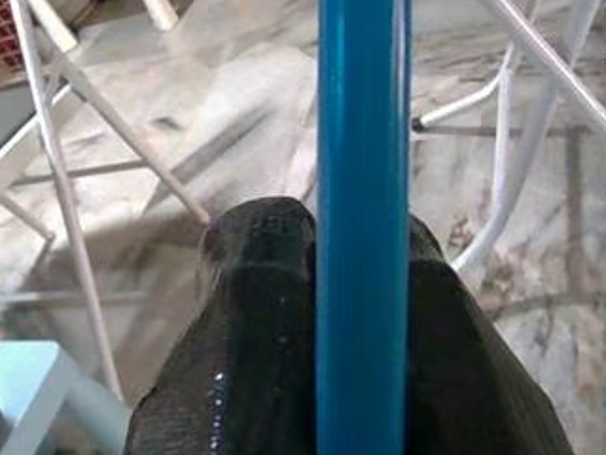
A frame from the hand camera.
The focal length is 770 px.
Quick one: depth of pixel column 593, row 167 (metres)? Return JSON.

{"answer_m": 1.183}

please estimate depth for pixel column 555, row 262
Use metres. Return JSON.

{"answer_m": 1.075}

Give the depth of pixel column 463, row 262 relative to the camera. Use metres. Return JSON.

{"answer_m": 1.013}

